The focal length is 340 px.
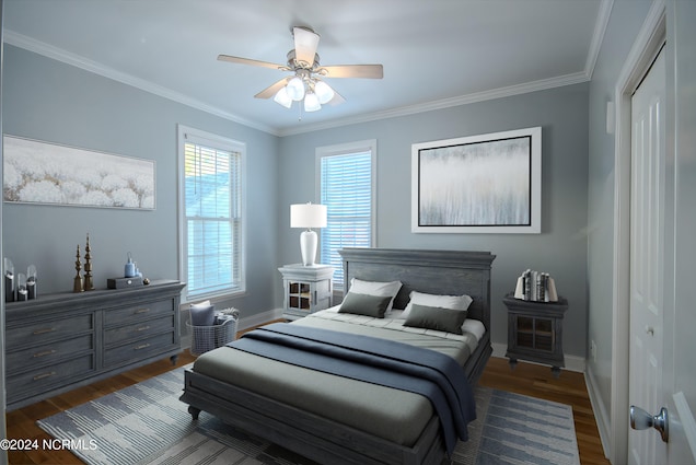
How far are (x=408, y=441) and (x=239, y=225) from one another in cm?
371

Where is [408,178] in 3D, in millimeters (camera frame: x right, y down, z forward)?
(746, -659, 4209)

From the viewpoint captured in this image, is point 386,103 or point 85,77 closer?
point 85,77

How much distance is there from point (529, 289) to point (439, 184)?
58.4 inches

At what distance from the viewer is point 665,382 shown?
2.46 ft

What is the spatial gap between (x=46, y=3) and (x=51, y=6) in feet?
0.10

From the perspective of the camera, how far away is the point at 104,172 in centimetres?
329

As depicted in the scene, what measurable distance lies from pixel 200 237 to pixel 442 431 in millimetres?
3501

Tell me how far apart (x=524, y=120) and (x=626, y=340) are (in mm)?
2412

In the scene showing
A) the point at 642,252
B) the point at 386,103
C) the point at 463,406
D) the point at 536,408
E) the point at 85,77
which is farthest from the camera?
the point at 386,103

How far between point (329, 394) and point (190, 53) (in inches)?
116

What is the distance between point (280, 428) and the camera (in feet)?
6.54

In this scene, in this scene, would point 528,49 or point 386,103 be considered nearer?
point 528,49

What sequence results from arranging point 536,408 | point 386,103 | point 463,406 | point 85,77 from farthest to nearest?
point 386,103 → point 85,77 → point 536,408 → point 463,406

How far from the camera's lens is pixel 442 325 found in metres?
2.92

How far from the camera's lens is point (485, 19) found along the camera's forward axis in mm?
2462

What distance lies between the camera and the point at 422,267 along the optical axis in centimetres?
366

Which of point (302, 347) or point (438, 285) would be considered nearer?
point (302, 347)

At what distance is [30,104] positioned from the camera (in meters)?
2.82

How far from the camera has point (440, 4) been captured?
7.59 feet

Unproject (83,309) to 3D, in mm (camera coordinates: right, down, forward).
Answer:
(-2187, 634, 2841)

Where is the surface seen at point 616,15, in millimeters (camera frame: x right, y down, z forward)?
(1632, -1316, 2075)

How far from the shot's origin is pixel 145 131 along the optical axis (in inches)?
142
